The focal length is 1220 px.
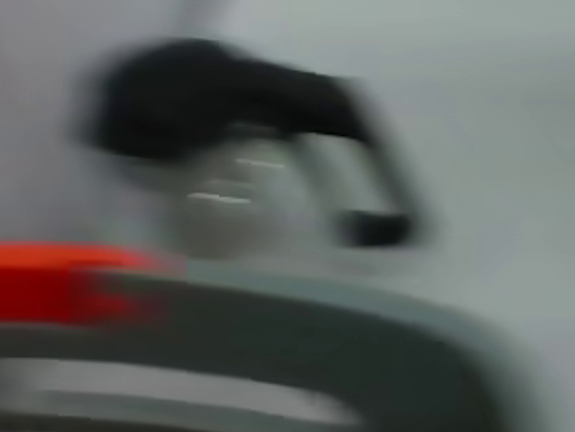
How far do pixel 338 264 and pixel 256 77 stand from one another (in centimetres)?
11.6

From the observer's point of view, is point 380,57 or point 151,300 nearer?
point 151,300

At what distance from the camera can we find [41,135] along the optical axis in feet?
1.979

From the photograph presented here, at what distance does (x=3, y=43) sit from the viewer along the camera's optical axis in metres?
0.574

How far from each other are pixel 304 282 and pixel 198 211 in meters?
0.215

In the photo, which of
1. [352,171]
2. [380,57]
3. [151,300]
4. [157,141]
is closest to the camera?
[151,300]

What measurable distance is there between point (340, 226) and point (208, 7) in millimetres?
240

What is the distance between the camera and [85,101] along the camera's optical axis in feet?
2.122

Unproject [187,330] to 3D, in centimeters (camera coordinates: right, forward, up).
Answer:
(-2.7, 34.1, -3.2)

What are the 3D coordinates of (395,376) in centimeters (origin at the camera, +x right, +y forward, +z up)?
(2.8, 32.1, -4.2)

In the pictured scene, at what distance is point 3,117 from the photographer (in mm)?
570

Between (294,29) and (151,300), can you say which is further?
(294,29)

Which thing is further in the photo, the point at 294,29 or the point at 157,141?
the point at 294,29

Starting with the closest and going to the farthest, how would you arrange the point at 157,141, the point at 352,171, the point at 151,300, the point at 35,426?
the point at 151,300 → the point at 35,426 → the point at 157,141 → the point at 352,171

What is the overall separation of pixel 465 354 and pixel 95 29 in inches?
16.48

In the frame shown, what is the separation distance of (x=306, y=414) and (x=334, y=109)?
199 mm

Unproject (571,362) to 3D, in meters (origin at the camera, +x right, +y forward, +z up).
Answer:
(0.123, 0.526, -0.064)

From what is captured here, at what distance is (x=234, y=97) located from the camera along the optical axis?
512 mm

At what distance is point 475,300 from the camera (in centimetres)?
55.9

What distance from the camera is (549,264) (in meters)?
0.568

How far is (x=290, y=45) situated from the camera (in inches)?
28.52

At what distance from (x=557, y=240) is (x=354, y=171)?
0.103 metres

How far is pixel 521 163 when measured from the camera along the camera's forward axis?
62.1 centimetres
